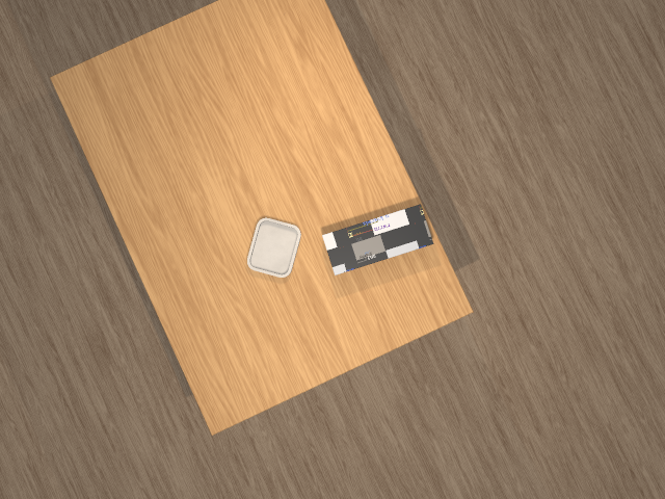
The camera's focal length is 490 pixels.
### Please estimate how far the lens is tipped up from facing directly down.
2°

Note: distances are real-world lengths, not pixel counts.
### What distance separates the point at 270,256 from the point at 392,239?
27.6 cm

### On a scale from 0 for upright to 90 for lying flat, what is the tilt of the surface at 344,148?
90°

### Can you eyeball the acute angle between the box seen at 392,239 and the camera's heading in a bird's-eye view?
73°

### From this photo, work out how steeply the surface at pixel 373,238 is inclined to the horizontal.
0°

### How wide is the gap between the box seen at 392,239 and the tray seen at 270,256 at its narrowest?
4.9 cm

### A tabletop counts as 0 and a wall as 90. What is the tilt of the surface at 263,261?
0°

